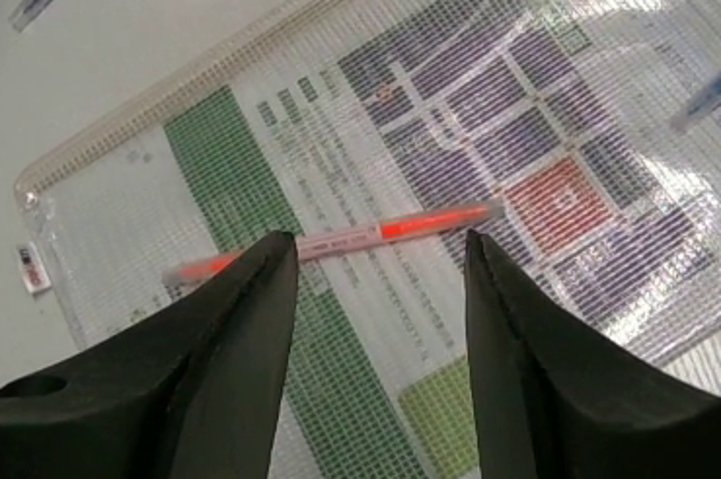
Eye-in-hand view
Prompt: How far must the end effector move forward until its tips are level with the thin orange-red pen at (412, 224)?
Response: 4.2 in.

